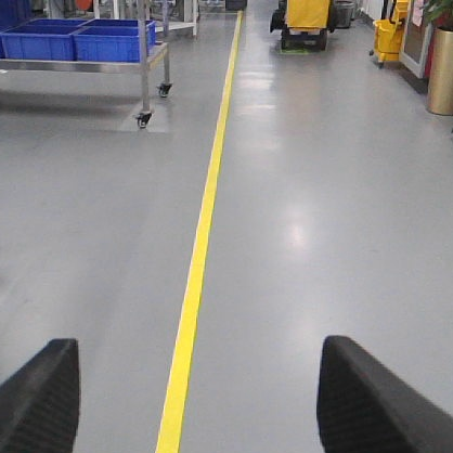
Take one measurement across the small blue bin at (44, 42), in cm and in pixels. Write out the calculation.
Actual size ~ 47.0 cm
Edge pixels: (2, 41), (72, 43)
Size in pixels = sqrt((72 - 2)**2 + (43 - 41)**2) = 70 px
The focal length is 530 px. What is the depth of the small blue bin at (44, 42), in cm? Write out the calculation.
Distance from the camera = focal length * actual size / size in pixels = 530 * 47.0 / 70 = 355.9 cm
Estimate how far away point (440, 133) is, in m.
3.431
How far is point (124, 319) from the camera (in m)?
1.795
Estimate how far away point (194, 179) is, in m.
2.800
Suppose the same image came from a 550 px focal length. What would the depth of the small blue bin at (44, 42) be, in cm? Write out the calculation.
Distance from the camera = focal length * actual size / size in pixels = 550 * 47.0 / 70 = 369.3 cm
